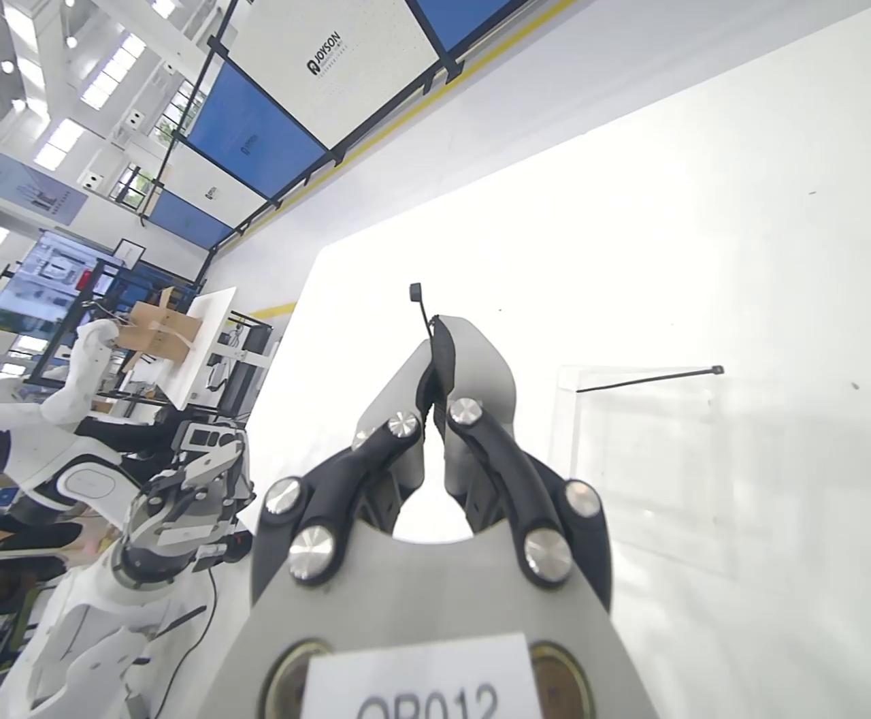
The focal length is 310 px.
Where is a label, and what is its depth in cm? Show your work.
Pixel: (419, 670)
Edge pixels: (306, 676), (533, 676)
Apparent size = 533 - 306 = 227 px
Real size ~ 3.3 cm
Depth = focal length * real size / apparent size = 310 * 3.3 / 227 = 4.5 cm
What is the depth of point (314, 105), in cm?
240.9
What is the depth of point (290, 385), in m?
0.580
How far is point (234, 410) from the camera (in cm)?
226.1
